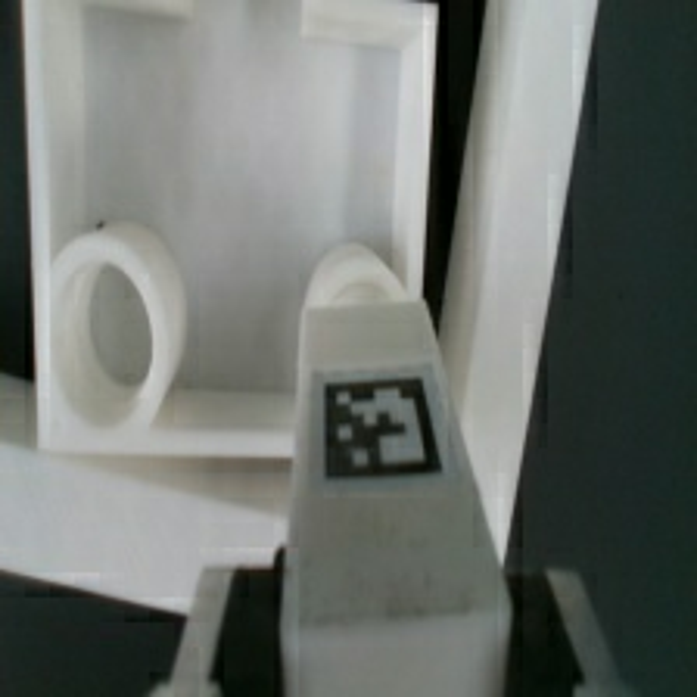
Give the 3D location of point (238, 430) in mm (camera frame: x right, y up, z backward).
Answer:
(-33, -14, -139)

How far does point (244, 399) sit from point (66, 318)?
1.99 inches

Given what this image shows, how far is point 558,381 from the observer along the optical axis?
7.02 inches

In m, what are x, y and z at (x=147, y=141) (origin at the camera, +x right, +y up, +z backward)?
(-0.062, 0.034, -0.148)

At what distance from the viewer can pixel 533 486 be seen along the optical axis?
18.2cm

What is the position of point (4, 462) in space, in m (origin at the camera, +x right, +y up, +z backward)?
(-0.091, -0.018, -0.128)

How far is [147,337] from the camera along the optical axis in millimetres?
152

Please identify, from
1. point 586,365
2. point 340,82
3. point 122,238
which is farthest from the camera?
point 586,365

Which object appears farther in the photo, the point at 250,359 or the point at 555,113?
the point at 250,359

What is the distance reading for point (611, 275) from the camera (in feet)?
0.579

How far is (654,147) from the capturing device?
6.80 inches

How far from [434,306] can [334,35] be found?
0.193ft

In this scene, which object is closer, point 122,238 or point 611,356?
point 122,238

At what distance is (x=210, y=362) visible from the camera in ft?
0.517

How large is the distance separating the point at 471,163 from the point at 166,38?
9.4cm

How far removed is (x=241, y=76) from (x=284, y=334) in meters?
0.047

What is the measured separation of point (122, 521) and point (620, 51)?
0.177m

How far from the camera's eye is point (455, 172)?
0.162m

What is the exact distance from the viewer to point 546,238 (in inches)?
5.57

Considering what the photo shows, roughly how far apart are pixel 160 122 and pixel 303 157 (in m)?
0.043

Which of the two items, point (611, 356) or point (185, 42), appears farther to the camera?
point (611, 356)

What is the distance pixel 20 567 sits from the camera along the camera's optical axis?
132 mm

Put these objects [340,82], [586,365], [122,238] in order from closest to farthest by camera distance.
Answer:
[122,238]
[340,82]
[586,365]
